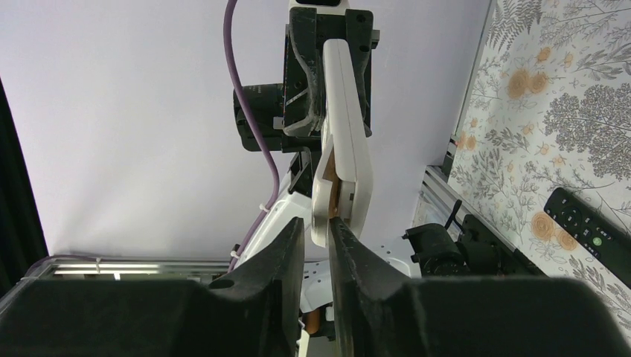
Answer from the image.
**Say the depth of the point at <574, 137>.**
397 mm

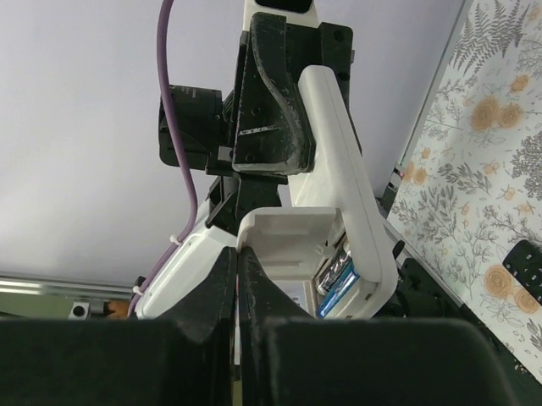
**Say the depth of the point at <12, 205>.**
677 mm

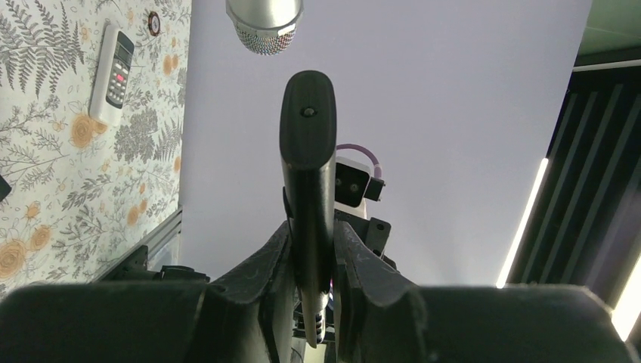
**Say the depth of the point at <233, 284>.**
73 mm

